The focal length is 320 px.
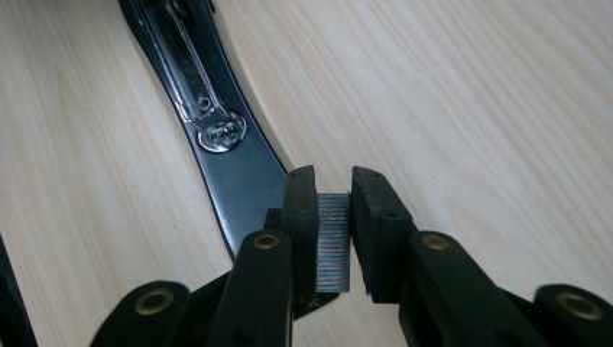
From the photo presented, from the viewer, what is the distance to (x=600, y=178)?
0.571 feet

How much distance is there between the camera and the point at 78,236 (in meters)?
0.187

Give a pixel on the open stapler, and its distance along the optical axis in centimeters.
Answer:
(217, 123), 17.5 centimeters

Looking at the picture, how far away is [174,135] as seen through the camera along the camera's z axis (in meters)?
0.194

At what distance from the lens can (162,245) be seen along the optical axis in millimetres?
182

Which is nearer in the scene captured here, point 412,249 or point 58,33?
point 412,249

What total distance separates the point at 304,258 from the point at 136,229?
14.7cm

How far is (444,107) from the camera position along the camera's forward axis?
18.6cm

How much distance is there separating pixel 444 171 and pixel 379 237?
123mm

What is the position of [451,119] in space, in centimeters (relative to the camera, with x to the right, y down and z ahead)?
(8.6, -3.2, 18.5)

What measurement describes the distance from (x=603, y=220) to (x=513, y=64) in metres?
0.100

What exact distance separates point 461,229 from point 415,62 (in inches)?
4.03

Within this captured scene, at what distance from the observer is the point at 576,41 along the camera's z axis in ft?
0.620

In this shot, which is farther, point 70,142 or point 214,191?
point 70,142

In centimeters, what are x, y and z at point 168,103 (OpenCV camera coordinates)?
(-8.7, -4.4, 19.8)

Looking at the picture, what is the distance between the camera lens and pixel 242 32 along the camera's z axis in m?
0.203

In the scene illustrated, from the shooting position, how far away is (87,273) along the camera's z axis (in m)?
0.182
